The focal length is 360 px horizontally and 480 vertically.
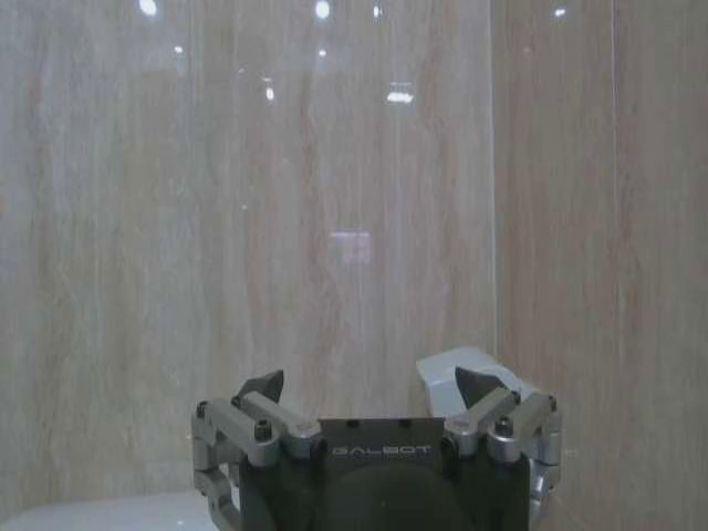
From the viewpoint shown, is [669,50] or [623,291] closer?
[669,50]

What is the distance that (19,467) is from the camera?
0.487 metres

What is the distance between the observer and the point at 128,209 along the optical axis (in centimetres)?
52.2

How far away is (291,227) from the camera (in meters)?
0.531

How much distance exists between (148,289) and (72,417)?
0.167 metres

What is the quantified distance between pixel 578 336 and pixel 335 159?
36.0 cm

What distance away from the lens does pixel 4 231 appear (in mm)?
507

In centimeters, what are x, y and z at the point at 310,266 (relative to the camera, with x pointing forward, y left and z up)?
(52.9, 7.0, 0.5)

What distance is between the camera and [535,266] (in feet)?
1.560

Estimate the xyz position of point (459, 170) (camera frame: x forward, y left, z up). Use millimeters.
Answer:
(543, -154, 113)

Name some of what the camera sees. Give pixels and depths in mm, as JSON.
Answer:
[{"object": "white wall box", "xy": [443, 389], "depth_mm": 407}]

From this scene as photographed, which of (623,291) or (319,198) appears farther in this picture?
(319,198)

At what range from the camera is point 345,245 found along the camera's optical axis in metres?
0.531

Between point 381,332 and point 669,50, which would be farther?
point 381,332

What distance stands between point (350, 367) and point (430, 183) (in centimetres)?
23.9

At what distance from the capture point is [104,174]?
521mm

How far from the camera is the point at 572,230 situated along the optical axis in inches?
15.78

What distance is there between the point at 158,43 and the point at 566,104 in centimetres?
56.2
